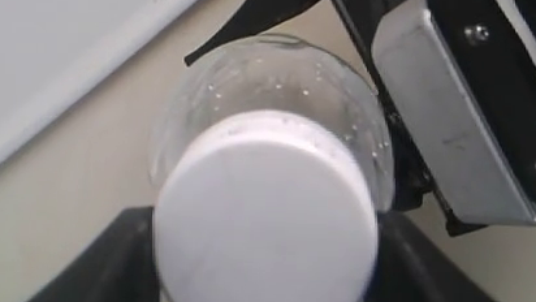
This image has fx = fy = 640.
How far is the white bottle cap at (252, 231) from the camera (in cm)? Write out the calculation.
Real size ≈ 3.7 cm
Edges: (154, 231), (376, 231)
Apparent size = 376 - 154 = 222 px
Depth = focal length * real size / apparent size = 640 * 3.7 / 222 = 10.7 cm
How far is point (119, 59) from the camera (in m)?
0.344
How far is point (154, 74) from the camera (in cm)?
34.5
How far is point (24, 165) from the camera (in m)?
0.344
